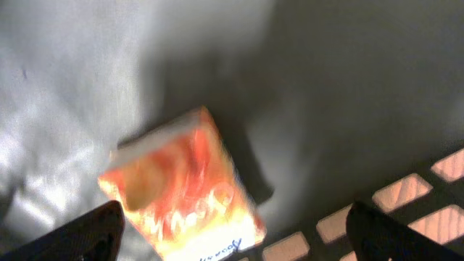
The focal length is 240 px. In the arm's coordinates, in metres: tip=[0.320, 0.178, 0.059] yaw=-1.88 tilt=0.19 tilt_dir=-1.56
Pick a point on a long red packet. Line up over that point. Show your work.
Long red packet: pixel (172, 182)
Spot straight below the gripper: (228, 203)
Error right in the image: about -0.022 m
Error up in the image: about 0.011 m
Image right, in the arm's axes = (cos(yaw), sin(yaw)) = (cos(-1.88), sin(-1.88)) = (-0.304, -0.953)
Image up, in the arm's axes = (-sin(yaw), cos(yaw)) = (0.953, -0.304)
Move = error right * image right + error up * image up = -0.022 * (-0.304, -0.953) + 0.011 * (0.953, -0.304) = (0.017, 0.018) m
Goal = tip + move = (0.320, 0.178) + (0.017, 0.018) = (0.337, 0.196) m
Distance to move = sqrt(0.017^2 + 0.018^2) = 0.025 m
Already lined up (within 0.02 m)? 0.025 >= 0.02, so no
